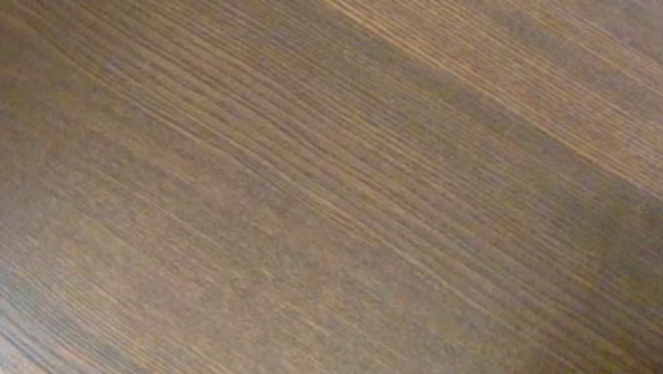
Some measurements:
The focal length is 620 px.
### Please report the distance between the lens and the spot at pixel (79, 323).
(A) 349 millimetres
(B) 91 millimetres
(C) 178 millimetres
A

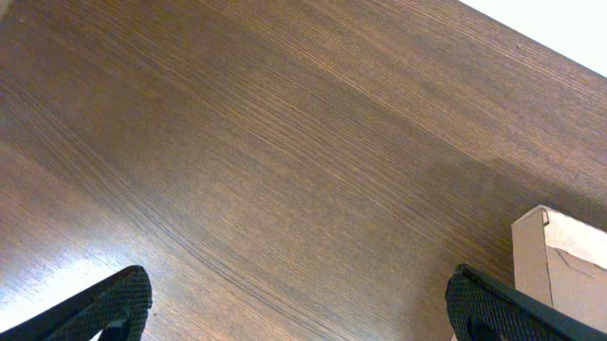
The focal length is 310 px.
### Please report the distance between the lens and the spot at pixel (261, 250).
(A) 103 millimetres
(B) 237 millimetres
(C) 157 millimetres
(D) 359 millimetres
D

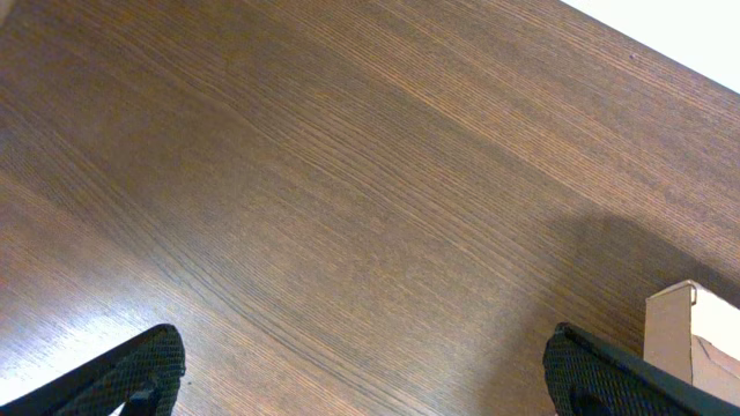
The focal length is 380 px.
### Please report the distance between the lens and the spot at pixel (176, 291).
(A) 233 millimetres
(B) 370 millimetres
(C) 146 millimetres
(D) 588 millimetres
B

